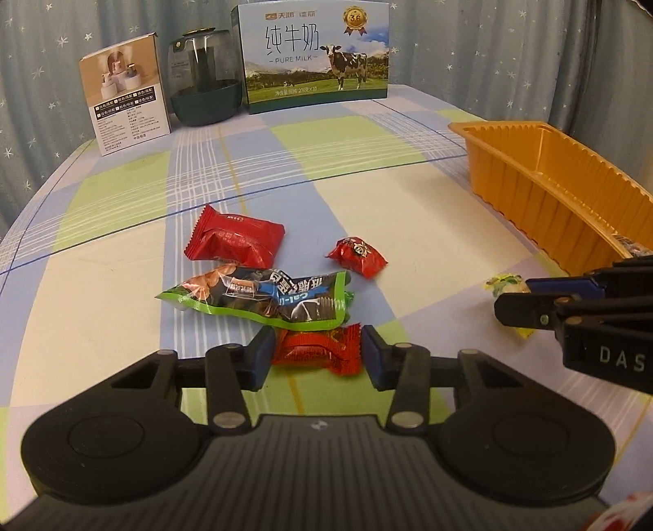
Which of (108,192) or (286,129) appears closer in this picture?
(108,192)

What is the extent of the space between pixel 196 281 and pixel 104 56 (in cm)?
44.0

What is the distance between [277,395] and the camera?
0.147 meters

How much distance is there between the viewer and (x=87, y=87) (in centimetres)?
32.2

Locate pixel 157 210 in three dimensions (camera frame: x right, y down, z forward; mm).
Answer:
(-159, -47, 271)

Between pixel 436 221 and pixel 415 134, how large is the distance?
201mm

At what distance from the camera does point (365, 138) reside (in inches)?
14.65

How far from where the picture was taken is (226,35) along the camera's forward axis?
1.235 feet

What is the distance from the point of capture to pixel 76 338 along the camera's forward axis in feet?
0.542

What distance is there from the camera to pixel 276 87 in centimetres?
45.5

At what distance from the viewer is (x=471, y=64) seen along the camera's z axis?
2.530ft

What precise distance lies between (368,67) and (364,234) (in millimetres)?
418

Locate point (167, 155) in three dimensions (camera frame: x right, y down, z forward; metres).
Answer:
(-0.207, -0.142, 0.367)

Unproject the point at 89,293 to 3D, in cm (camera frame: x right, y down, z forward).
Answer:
(-18.5, 2.9, 19.5)

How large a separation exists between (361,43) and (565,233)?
46.6 centimetres

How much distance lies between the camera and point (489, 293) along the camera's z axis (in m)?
0.190

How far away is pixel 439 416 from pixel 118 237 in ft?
0.959

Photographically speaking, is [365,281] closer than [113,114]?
Yes

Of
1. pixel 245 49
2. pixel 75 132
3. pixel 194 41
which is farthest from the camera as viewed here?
pixel 75 132

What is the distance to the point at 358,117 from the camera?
17.36 inches

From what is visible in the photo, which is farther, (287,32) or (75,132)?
(75,132)

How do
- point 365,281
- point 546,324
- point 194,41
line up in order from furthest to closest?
1. point 194,41
2. point 365,281
3. point 546,324

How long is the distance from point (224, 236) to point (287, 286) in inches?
2.48
